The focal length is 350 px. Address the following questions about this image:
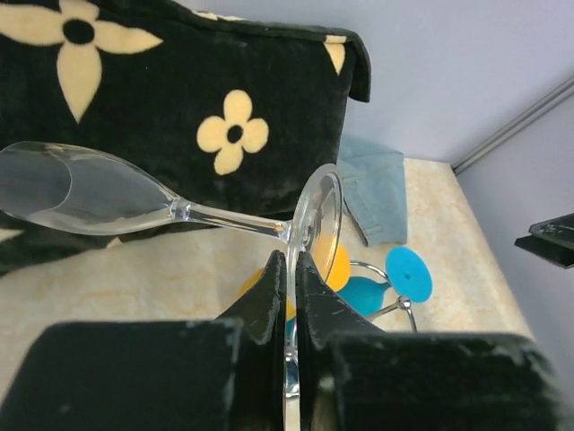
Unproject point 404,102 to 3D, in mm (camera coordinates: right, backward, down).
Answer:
(260, -807, -261)

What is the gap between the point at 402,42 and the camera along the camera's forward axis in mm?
654

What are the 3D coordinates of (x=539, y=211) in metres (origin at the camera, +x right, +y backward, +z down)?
(0.657, -0.919, -0.012)

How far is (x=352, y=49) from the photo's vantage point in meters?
0.576

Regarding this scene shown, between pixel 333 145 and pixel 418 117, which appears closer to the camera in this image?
pixel 333 145

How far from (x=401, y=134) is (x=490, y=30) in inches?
11.81

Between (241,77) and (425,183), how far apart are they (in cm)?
68.7

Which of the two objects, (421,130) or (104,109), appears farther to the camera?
(421,130)

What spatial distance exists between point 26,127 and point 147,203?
262mm

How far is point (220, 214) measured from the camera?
0.599ft

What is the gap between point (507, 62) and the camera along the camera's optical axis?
2.491ft

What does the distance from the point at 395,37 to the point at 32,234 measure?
0.646 m

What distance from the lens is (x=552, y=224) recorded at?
1.603 feet

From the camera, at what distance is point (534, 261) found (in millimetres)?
921

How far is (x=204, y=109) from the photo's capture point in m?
0.438

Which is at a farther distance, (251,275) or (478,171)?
(478,171)

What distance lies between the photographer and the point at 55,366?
32mm

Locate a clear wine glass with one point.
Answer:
[89, 193]
